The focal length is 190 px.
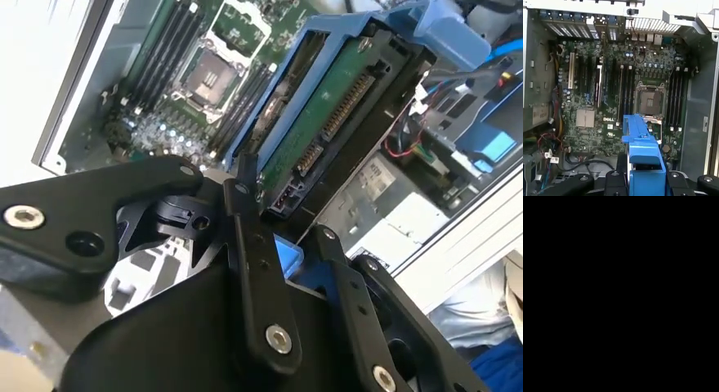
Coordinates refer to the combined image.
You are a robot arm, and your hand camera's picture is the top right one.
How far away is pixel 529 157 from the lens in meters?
0.37

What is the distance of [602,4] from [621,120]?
0.27 metres

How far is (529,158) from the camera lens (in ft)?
1.20

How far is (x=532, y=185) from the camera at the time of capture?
373 millimetres

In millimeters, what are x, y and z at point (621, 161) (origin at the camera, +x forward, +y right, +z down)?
(141, 0, 48)

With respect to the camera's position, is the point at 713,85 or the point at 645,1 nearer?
the point at 713,85

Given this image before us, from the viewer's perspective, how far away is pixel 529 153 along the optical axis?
38.3cm

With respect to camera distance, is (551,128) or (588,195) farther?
(551,128)

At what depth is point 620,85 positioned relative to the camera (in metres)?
0.47

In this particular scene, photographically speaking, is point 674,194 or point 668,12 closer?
point 674,194

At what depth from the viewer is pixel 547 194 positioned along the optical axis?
9.2 cm

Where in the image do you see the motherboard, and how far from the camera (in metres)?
(615, 96), 0.475 metres

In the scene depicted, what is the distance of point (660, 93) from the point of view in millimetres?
477

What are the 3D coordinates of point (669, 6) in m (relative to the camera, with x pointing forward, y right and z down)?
(0.496, 0.127, -0.239)

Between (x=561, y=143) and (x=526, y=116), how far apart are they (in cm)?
12.8

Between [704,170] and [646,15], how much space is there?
296mm

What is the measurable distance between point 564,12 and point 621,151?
0.34 m

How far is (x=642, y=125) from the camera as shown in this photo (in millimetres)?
186

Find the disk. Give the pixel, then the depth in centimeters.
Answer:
(642, 154), 11.6 centimeters
